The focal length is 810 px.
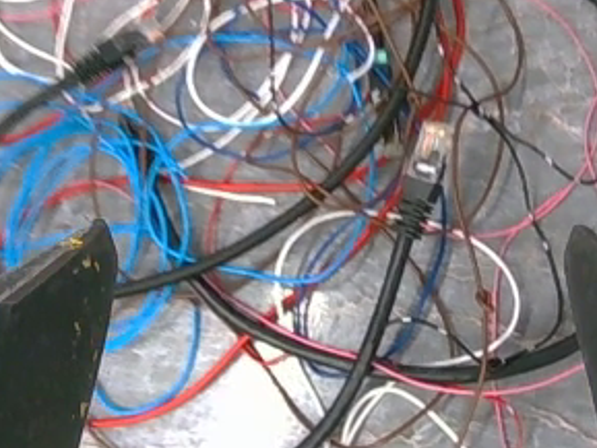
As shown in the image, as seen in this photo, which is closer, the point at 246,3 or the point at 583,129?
the point at 583,129

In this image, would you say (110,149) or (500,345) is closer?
(500,345)

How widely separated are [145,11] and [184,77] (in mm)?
42

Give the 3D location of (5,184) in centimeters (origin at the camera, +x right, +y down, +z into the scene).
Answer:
(-13.5, -1.9, 38.3)

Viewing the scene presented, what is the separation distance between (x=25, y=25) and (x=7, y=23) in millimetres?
11

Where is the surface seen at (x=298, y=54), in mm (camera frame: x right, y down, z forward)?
(0, -75, 351)

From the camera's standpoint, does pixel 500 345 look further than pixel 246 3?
No

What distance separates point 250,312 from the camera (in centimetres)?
32.9

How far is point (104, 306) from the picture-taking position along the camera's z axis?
0.148 m

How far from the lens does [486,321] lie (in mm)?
282

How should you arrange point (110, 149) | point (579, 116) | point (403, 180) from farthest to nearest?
point (110, 149) → point (579, 116) → point (403, 180)

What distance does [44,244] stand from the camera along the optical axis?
14.49 inches

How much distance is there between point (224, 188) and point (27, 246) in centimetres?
9.4

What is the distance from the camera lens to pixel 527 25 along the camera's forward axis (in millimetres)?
331

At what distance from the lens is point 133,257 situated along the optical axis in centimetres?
34.3

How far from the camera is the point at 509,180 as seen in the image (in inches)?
12.59

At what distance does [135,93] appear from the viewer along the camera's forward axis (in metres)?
0.367

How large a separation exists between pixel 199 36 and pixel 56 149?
0.276 feet

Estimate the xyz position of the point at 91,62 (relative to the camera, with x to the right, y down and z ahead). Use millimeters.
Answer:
(-92, -73, 363)

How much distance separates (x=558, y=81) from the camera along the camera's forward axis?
322 millimetres

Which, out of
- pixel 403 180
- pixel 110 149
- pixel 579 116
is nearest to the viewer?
pixel 403 180

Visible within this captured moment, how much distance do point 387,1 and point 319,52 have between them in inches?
1.60

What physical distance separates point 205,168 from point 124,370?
3.56 inches
